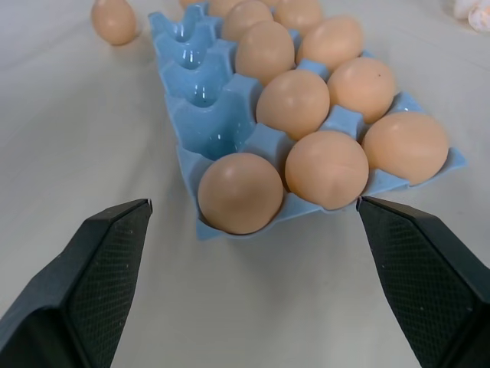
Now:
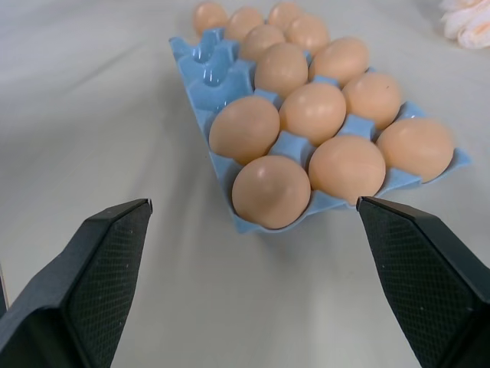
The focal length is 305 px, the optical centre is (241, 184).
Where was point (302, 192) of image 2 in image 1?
[273, 195]
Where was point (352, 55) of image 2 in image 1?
[344, 37]
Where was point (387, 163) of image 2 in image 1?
[370, 164]
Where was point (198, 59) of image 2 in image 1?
[180, 37]
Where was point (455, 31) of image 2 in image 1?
[466, 10]
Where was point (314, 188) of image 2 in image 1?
[288, 191]
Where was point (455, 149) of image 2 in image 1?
[451, 149]
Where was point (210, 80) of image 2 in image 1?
[190, 62]
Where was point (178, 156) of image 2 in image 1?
[151, 145]
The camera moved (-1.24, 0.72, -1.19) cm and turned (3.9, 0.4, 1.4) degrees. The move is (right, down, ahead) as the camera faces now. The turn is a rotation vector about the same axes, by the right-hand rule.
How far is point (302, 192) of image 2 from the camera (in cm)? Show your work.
Same point in image 1: (273, 195)
Lens distortion: small
Corrected for the turn = (273, 195) rotated by (-3.9, -0.4, -1.4) degrees = (272, 215)
Parallax in x = 272 − 302 = -30 px
Pixels from centre = 272 − 241 = 31 px
Depth = (focal length × move right − pixels from centre × move ahead) / parallax = (305 × (-1.24) − 31 × (-1.19)) / (-30) = (-378.2 − (-36.89)) / (-30) = -341.31 / (-30) = 11.4 cm
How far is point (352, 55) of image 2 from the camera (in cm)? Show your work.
Same point in image 1: (344, 37)
Lens distortion: small
Corrected for the turn = (344, 37) rotated by (-3.9, -0.4, -1.4) degrees = (335, 60)
Parallax in x = 335 − 352 = -17 px
Pixels from centre = 335 − 241 = 94 px
Depth = (focal length × move right − pixels from centre × move ahead) / parallax = (305 × (-1.24) − 94 × (-1.19)) / (-17) = (-378.2 − (-111.86)) / (-17) = -266.34 / (-17) = 15.7 cm
